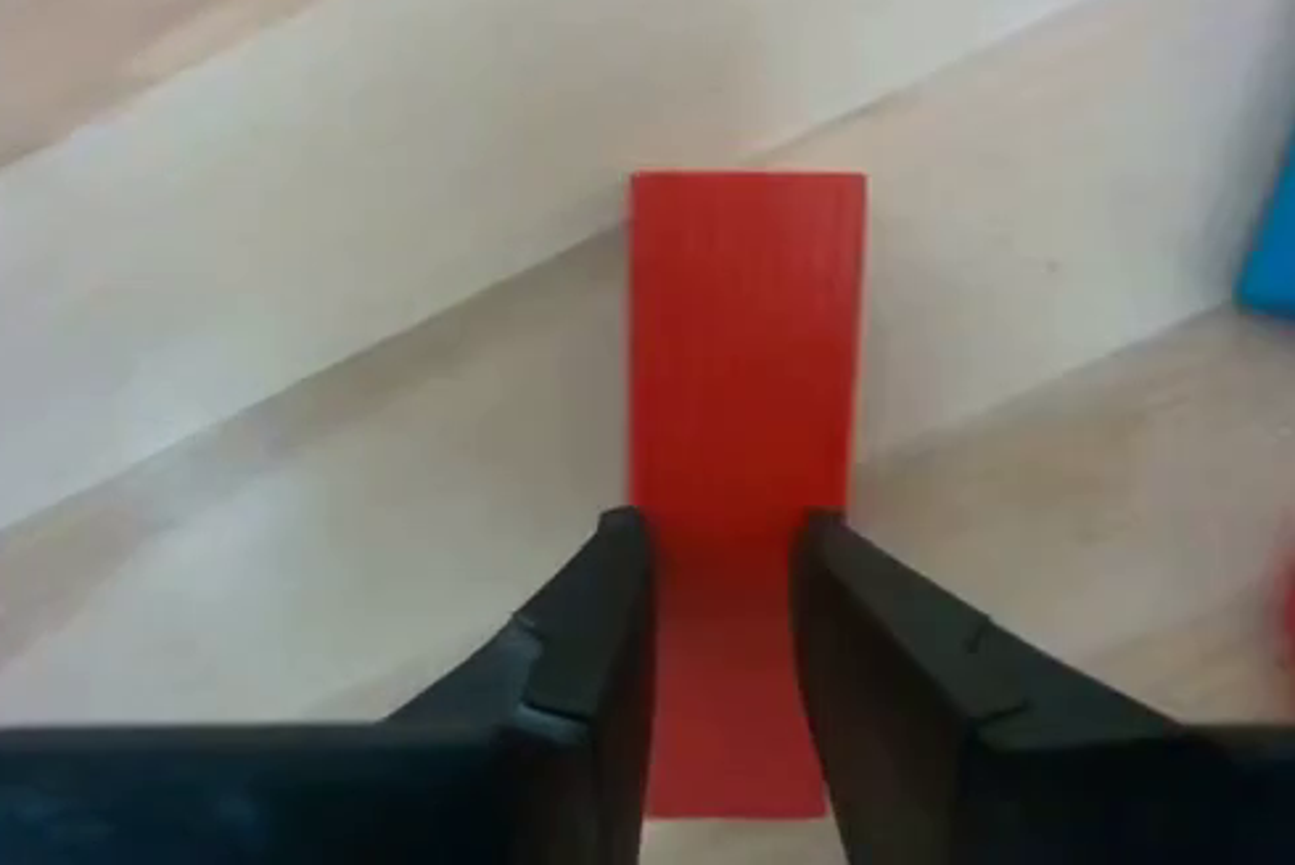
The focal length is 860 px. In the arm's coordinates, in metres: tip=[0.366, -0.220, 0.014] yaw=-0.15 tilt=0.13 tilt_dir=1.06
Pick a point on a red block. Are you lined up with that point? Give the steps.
Red block: at (749, 366)
Where the gripper would land: (726, 546)
Error right in the picture: about 0.002 m
Error up in the picture: about 0.024 m
Picture right, in the arm's axes = (cos(yaw), sin(yaw)) = (cos(-0.15), sin(-0.15)) = (0.989, -0.149)
Picture up, in the arm's axes = (-sin(yaw), cos(yaw)) = (0.149, 0.989)
Move = error right * picture right + error up * picture up = 0.002 * (0.989, -0.149) + 0.024 * (0.149, 0.989) = (0.006, 0.023) m
New position = tip + move = (0.366, -0.220) + (0.006, 0.023) = (0.372, -0.197) m
Distance to move = sqrt(0.006^2 + 0.023^2) = 0.024 m
Lined up (within 0.02 m)? 0.024 >= 0.02, so no
